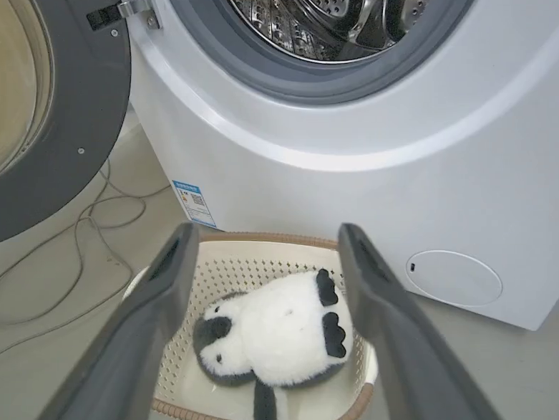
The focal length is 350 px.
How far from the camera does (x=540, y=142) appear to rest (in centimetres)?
30.4

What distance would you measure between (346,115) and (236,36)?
179mm

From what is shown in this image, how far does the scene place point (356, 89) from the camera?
37.3 centimetres

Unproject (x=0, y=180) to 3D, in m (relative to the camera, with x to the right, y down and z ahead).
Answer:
(-0.340, -0.037, 0.404)

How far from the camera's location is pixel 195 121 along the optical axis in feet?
1.649

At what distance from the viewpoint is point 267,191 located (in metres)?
0.530

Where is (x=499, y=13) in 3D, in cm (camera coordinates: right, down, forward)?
(16.9, -15.1, 27.4)

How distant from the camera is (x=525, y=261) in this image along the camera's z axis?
39.4 centimetres

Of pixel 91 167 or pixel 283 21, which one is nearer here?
pixel 91 167

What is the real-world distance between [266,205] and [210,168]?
0.109 metres

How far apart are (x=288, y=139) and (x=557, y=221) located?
0.301 meters

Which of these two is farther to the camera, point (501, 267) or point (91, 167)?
point (91, 167)

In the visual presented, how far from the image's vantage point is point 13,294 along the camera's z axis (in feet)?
2.324

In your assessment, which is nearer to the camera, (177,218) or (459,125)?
(459,125)

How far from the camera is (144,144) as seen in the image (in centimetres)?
110.1

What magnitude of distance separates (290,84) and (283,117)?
4.4 cm

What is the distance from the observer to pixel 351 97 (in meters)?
0.382

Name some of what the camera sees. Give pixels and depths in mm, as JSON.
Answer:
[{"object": "washing machine", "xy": [378, 173], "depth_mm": 408}, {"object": "door", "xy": [84, 102], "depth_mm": 423}]
